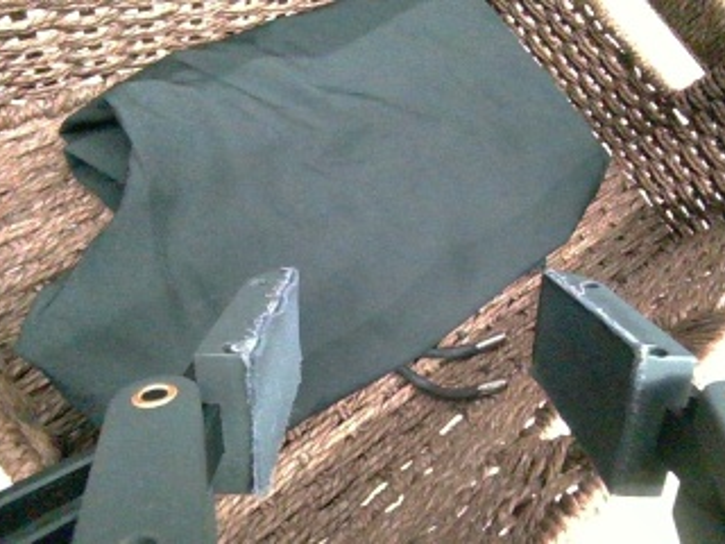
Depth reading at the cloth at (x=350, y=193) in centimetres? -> 22.1 centimeters
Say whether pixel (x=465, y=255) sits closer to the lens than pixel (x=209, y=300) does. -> No
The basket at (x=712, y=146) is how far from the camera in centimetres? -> 28.9 centimeters
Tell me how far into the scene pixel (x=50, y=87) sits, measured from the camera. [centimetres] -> 23.7 centimeters
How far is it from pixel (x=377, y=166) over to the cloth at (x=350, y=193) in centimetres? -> 2.4 centimeters
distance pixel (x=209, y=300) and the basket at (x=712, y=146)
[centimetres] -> 30.0 centimeters
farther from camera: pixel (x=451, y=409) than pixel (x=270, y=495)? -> Yes
